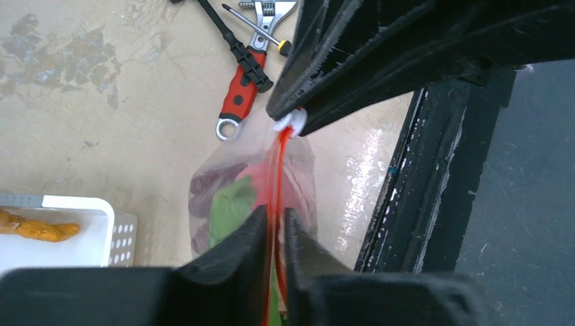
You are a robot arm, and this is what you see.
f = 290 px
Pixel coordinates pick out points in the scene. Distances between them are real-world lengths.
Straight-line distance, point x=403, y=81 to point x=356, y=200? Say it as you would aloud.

Thirty-one centimetres.

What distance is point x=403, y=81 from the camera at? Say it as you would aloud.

Ten centimetres.

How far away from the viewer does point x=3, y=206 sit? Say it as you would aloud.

Twenty-seven centimetres.

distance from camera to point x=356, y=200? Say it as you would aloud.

Thirty-nine centimetres.

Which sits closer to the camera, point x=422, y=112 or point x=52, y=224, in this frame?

Point x=52, y=224.

